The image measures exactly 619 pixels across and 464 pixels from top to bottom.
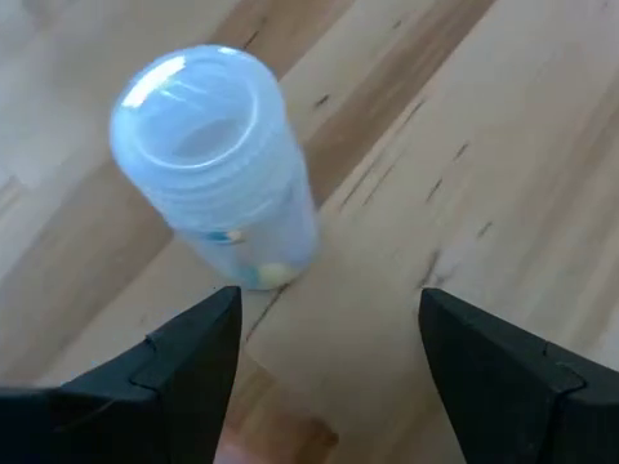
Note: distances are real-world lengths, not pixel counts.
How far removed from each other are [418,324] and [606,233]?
0.189ft

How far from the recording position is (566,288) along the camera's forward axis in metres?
0.110

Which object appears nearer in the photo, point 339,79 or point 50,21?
point 339,79

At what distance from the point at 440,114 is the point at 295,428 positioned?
103 millimetres

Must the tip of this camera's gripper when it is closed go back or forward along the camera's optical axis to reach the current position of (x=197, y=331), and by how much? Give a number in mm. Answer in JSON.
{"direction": "back", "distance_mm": 33}

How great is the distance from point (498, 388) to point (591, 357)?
4.7 cm

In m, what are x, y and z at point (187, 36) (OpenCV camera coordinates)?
(-0.047, -0.075, 0.160)

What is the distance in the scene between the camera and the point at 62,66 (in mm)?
161

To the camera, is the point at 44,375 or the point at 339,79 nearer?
the point at 44,375

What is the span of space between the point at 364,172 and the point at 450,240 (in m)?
0.033

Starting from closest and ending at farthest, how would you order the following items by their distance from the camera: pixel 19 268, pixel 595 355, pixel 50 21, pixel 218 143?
1. pixel 218 143
2. pixel 595 355
3. pixel 19 268
4. pixel 50 21

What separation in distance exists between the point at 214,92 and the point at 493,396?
72 millimetres

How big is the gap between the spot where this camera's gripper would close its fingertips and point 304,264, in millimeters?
16

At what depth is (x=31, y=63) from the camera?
16.3 centimetres

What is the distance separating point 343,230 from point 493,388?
60mm

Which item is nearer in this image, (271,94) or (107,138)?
(271,94)

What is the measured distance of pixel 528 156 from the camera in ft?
0.414

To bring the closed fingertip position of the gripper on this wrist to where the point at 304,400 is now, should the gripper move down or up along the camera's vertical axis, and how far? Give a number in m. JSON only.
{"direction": "down", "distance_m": 0.023}

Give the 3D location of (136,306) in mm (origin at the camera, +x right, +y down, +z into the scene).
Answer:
(-51, 22, 120)

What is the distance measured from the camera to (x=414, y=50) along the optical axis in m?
0.146

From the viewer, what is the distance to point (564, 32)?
14.2 centimetres

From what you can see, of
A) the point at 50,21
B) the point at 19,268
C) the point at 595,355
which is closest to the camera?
the point at 595,355

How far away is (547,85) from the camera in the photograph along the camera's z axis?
13.5 centimetres

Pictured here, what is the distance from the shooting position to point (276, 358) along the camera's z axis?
0.111 m

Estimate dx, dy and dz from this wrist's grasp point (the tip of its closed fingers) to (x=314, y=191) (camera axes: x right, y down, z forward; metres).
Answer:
(-0.006, -0.032, 0.019)

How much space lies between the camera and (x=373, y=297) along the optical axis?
11.5 centimetres

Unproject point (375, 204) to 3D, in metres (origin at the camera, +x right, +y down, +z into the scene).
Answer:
(0.020, -0.008, 0.125)
